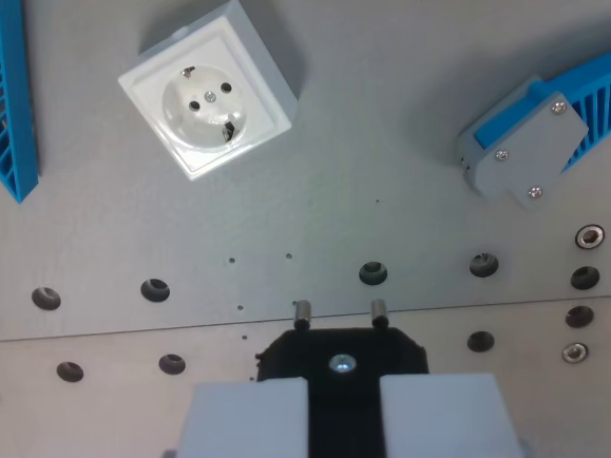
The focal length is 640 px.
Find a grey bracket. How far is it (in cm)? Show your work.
Location: (538, 147)
Edge pixels: (475, 187), (572, 108)
Span in the image = √((572 − 475)² + (187 − 108)²) = 125 px
Real span ≈ 6.1 cm
Distance = focal length × real span / span in the image = 640 × 6.1 / 125 = 31.2 cm
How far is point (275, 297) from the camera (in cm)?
41.7
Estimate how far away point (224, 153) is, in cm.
31.7
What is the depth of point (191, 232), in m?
0.393
